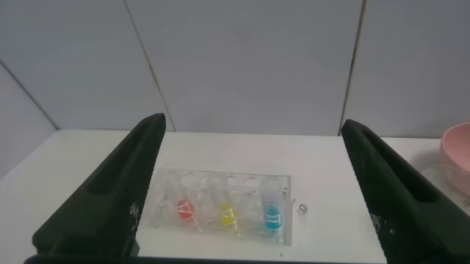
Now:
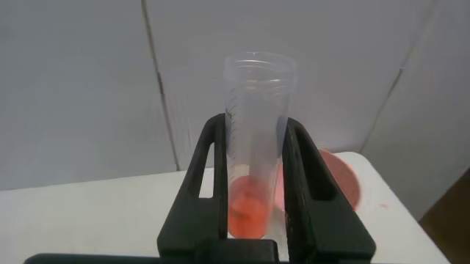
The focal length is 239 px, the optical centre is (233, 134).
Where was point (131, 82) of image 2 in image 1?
[331, 54]
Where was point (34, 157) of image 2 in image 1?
[238, 110]
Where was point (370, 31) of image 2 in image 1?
out of view
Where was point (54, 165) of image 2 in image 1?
[248, 118]
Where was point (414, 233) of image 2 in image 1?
out of view
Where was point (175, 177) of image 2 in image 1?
[337, 140]
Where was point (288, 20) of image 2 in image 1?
out of view
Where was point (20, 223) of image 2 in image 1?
[225, 155]
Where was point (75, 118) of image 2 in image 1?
[277, 81]
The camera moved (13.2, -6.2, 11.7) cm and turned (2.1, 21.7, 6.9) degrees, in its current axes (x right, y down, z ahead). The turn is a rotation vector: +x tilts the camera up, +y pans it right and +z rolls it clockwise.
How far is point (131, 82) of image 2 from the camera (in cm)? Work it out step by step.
Same point in image 1: (331, 54)
Lens distortion: small
With the camera's turn undone = (331, 54) rotated by (-2.1, -21.7, -6.9) degrees = (226, 64)
Disparity in x = 226 - 131 = 95 px
Pixels from centre = 226 - 233 = -7 px
Depth = (focal length * move right - pixels from centre * move ahead) / disparity = (239 * 13.2 - (-7) * 11.7) / 95 = (3154.8 - (-81.9)) / 95 = 3236.7 / 95 = 34.1 cm
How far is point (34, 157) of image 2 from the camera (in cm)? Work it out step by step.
Same point in image 1: (238, 110)
Lens distortion: small
With the camera's turn undone = (238, 110) rotated by (-2.1, -21.7, -6.9) degrees = (141, 123)
Disparity in x = 141 - 34 = 107 px
Pixels from centre = 141 - 233 = -92 px
Depth = (focal length * move right - pixels from centre * move ahead) / disparity = (239 * 13.2 - (-92) * 11.7) / 107 = (3154.8 - (-1076.4)) / 107 = 4231.2 / 107 = 39.5 cm
